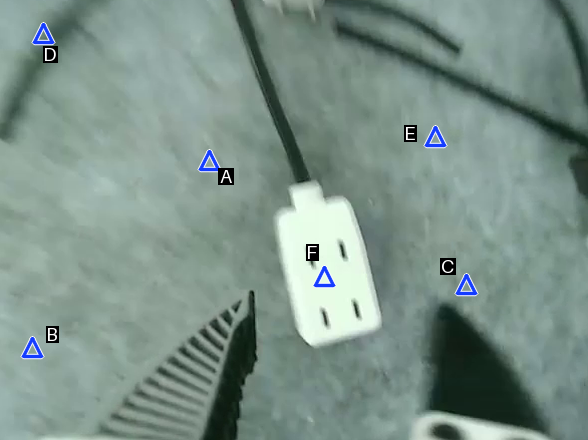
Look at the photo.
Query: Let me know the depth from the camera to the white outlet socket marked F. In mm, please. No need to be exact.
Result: Along the camera's viewing axis, the white outlet socket marked F is 149 mm out.
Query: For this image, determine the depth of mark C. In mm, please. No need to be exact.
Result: The camera is separated from mark C by 176 mm.
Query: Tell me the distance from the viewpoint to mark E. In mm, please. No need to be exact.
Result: From where the picture was taken, mark E is about 174 mm away.
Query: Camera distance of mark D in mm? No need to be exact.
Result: The photo places mark D at a depth of 161 mm.
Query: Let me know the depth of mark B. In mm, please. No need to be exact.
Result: Mark B has a depth from the camera of 157 mm.
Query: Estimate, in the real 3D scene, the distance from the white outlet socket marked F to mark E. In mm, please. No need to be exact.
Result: The distance of the white outlet socket marked F from mark E is about 71 mm.
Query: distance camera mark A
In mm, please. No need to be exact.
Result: The estimated depth of mark A from the camera is 166 mm.
